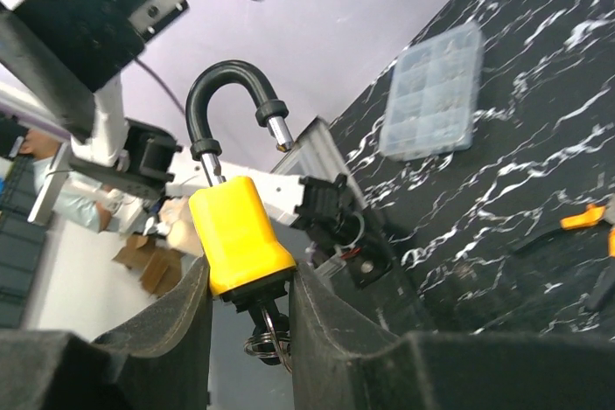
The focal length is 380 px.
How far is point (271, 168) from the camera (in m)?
0.934
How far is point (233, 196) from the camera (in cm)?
12.3
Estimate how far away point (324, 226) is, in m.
0.569
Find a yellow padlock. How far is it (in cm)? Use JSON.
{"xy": [248, 255], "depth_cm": 11.5}
